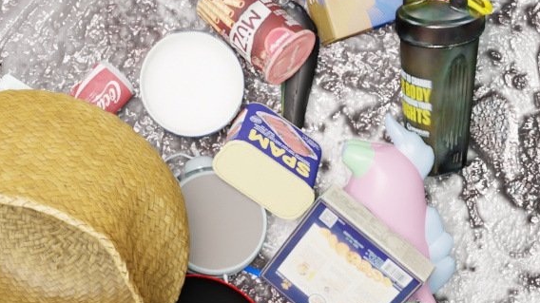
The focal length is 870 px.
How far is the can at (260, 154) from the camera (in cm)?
98.4
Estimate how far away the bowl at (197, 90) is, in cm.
98.3
